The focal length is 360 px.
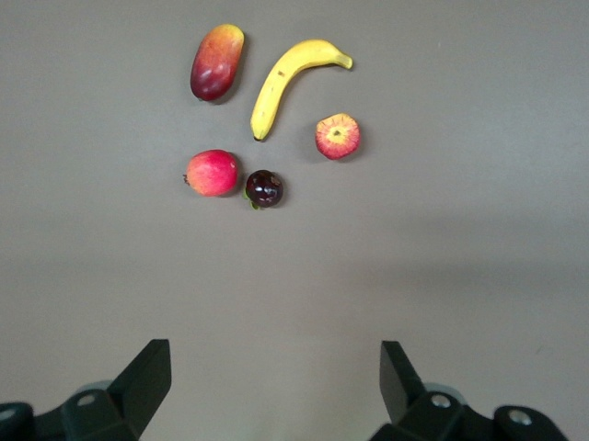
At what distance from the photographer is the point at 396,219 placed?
1.928 ft

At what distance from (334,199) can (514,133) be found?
0.979 ft

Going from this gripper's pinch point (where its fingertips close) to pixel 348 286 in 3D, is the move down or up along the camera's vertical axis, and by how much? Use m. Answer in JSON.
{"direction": "down", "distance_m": 0.044}

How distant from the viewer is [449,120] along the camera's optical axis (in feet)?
1.833

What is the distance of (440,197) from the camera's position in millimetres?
576

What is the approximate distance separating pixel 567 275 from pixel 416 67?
1.355 ft

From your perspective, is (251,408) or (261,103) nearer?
(261,103)

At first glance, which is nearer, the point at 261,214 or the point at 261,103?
the point at 261,103

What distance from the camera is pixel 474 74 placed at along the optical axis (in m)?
0.546

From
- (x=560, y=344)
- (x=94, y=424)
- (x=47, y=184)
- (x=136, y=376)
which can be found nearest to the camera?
(x=94, y=424)

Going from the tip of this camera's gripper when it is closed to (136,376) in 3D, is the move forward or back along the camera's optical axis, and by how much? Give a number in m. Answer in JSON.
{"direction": "back", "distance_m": 0.044}

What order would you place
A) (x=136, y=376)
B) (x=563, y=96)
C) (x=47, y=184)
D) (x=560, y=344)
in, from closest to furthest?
1. (x=136, y=376)
2. (x=563, y=96)
3. (x=560, y=344)
4. (x=47, y=184)

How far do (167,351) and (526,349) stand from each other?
644mm

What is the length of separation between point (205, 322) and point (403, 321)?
1.152 feet

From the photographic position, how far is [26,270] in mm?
668

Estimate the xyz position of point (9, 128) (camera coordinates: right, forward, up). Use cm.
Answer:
(-51.4, 63.2, 17.2)

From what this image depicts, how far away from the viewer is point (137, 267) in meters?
0.646

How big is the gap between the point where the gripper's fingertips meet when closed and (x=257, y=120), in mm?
451

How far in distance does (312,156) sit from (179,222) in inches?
10.18

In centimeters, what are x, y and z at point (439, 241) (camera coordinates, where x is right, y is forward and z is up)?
(23.4, 58.5, -2.8)

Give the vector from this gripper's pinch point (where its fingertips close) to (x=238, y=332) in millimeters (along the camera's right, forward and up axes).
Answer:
(-96, 480, -133)

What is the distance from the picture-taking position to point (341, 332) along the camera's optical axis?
0.624 metres

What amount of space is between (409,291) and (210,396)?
1.366 feet

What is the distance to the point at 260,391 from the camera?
2.153 feet

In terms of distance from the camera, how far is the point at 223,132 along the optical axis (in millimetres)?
598

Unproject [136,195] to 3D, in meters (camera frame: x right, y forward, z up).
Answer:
(-0.284, 0.627, 0.052)
